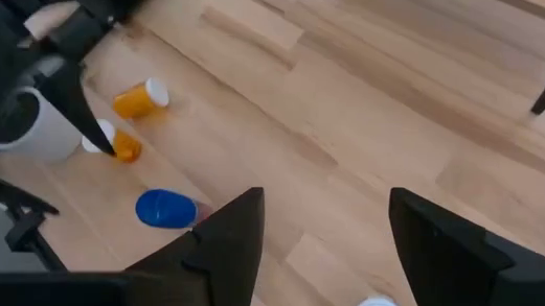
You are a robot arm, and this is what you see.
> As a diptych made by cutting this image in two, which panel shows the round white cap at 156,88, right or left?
Left.
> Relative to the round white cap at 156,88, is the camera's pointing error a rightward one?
Yes.
